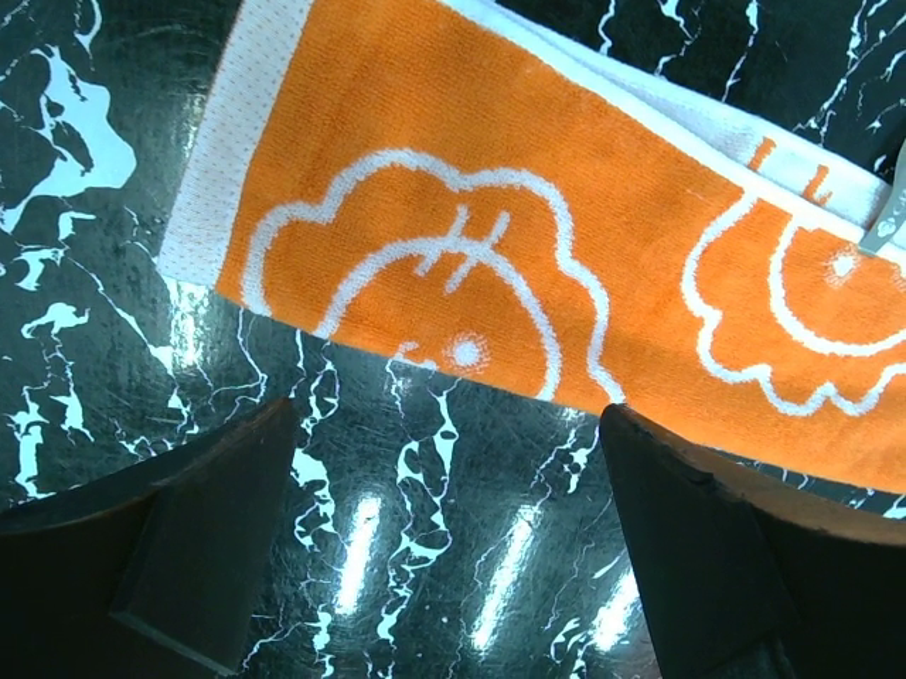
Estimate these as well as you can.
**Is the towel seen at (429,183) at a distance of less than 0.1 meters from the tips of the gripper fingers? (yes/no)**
yes

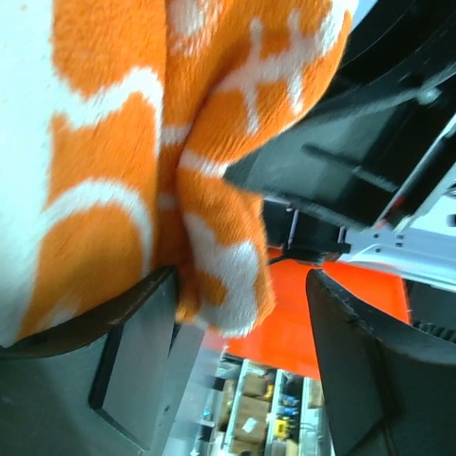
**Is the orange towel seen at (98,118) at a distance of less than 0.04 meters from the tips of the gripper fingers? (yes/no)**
no

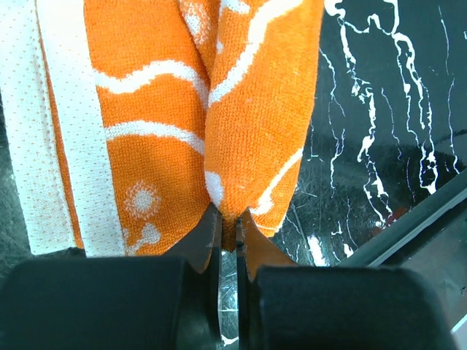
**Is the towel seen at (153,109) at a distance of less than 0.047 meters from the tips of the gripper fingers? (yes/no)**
no

